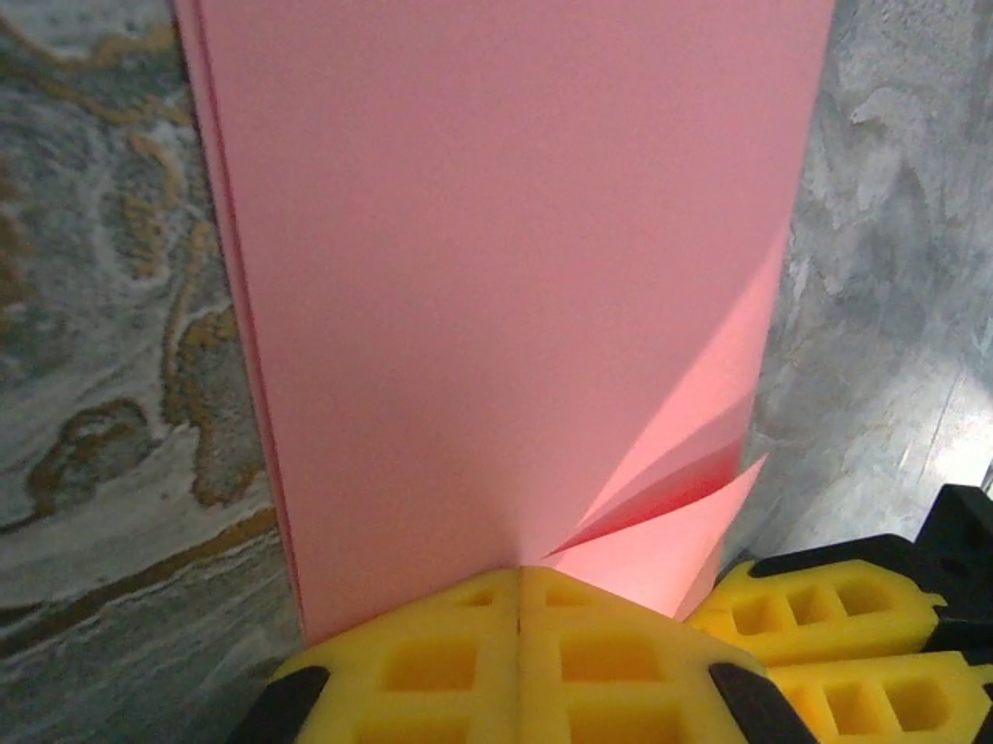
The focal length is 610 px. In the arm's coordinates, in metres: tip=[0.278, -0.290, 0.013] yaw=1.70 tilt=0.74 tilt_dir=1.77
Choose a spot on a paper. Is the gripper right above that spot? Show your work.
Paper: at (505, 216)
Where the gripper would land: (508, 598)
Gap right in the image ≈ -0.002 m
Gap up in the image ≈ 0.058 m
Image right, in the arm's axes = (cos(yaw), sin(yaw)) = (cos(1.70), sin(1.70)) = (-0.129, 0.992)
Image up, in the arm's axes = (-sin(yaw), cos(yaw)) = (-0.992, -0.129)
Move = gap right * image right + gap up * image up = -0.002 * (-0.129, 0.992) + 0.058 * (-0.992, -0.129) = (-0.057, -0.009) m
New position = tip + move = (0.278, -0.290) + (-0.057, -0.009) = (0.221, -0.299) m
Length of the move = sqrt((-0.057)^2 + (-0.009)^2) = 0.058 m
Lined up (within 0.02 m)? 0.058 >= 0.02, so no
